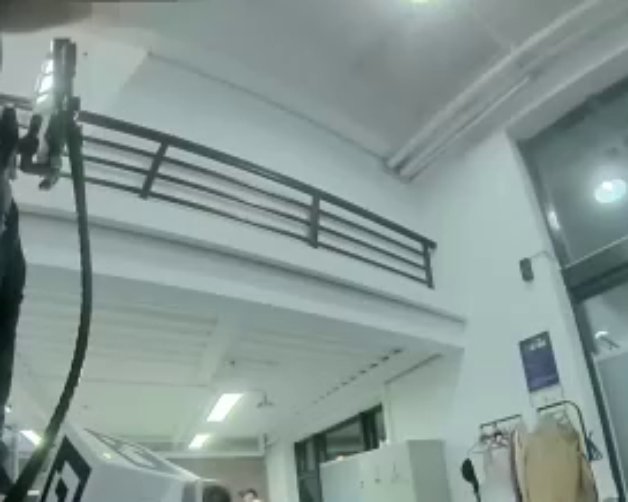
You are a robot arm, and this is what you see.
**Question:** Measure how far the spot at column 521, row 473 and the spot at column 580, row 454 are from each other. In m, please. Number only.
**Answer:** 0.464

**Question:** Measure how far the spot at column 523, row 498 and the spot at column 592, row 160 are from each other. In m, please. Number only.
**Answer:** 3.107

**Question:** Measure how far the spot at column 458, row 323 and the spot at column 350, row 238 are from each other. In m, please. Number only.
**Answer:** 1.244

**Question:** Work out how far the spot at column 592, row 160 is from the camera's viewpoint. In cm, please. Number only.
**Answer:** 272.6

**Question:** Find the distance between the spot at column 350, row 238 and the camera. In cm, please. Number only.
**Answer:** 312.9

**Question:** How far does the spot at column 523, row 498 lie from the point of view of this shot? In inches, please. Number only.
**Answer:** 58.2

